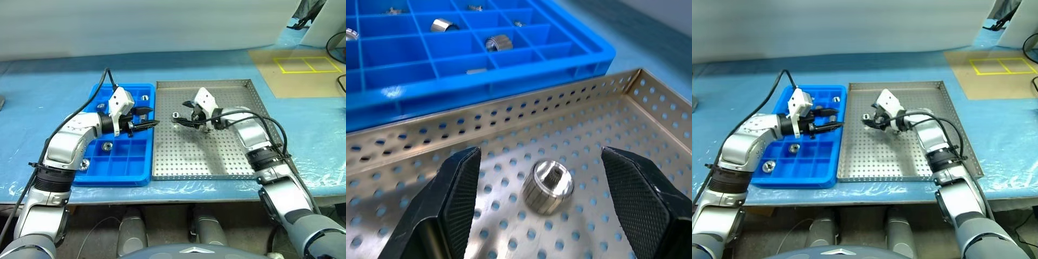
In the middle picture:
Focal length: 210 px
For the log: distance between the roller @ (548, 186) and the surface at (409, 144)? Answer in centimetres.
Roughly 11.2cm in a straight line.
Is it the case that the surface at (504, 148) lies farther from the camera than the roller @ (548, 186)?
yes
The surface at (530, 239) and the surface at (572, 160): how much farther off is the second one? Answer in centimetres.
Looks like 4.8cm.
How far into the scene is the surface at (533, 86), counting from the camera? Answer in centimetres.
19.1cm.
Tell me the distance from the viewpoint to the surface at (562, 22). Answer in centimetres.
About 27.0cm from the camera.
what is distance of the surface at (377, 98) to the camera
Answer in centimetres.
It's roughly 13.4cm from the lens.
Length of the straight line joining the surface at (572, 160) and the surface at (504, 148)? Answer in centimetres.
They're about 6.2cm apart.
